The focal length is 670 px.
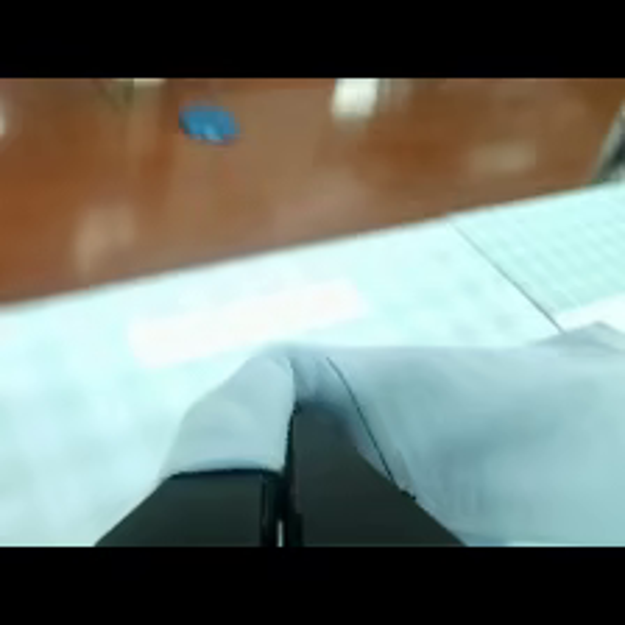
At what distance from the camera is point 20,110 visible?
65.22 inches

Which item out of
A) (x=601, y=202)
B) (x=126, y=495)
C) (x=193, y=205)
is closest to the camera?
(x=126, y=495)

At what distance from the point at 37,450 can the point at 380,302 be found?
49.7 cm

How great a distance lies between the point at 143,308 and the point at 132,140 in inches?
38.48

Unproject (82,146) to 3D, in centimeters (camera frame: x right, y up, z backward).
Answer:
(-50.3, 42.7, -161.6)

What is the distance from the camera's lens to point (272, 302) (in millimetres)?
897

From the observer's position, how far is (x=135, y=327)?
2.662 feet

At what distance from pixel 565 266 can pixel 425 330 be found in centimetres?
34.8

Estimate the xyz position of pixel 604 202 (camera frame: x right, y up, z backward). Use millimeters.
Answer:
(610, 237, -1305)

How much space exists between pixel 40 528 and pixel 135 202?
1025 mm

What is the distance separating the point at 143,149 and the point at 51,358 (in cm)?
103.8

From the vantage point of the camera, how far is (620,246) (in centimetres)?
120.4

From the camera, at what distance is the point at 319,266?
0.974 metres

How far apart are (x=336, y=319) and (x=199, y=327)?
0.616 ft

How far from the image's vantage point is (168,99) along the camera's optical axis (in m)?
1.862

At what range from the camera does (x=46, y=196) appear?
145.8 centimetres

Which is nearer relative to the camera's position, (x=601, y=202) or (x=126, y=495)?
(x=126, y=495)

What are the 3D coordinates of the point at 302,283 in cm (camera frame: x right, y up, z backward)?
(1.6, 5.6, -93.8)

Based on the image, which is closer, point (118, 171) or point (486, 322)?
point (486, 322)

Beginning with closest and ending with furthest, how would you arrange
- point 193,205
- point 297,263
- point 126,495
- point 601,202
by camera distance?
point 126,495 < point 297,263 < point 601,202 < point 193,205

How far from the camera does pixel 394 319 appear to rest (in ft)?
3.054

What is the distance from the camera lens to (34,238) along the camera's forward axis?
1357 mm

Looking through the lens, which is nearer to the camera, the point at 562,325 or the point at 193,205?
the point at 562,325
